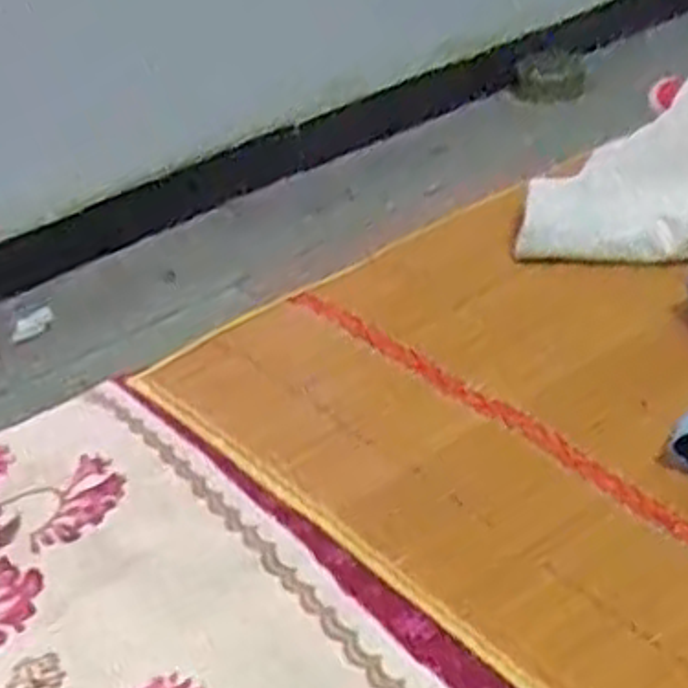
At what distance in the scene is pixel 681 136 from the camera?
3.033 ft

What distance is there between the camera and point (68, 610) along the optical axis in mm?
608

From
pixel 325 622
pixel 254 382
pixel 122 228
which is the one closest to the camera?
pixel 325 622

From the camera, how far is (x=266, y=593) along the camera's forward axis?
0.596m

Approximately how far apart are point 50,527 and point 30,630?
6.9 centimetres

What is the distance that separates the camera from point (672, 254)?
2.801 feet

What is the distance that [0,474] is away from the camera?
692 millimetres

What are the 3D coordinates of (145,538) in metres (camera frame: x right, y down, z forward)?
(-0.114, 0.111, 0.639)

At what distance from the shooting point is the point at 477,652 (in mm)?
565

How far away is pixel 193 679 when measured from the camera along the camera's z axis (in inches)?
22.17

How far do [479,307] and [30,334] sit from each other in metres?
1.107

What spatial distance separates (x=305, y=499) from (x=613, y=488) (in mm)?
181

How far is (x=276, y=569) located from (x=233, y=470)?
0.096 m

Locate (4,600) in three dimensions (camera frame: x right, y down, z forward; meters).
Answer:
(-0.190, 0.144, 0.620)

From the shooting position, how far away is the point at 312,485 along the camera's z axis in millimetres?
685

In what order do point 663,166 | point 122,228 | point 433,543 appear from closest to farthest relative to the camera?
point 433,543 < point 663,166 < point 122,228

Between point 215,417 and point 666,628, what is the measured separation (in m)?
0.322

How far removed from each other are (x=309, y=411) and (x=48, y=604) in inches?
8.42

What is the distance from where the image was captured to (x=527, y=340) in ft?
2.721

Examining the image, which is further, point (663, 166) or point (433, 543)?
point (663, 166)

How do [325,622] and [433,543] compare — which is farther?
[433,543]

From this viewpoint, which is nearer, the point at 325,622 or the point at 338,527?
the point at 325,622

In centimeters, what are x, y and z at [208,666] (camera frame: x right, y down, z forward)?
(-7.0, 16.5, 56.7)
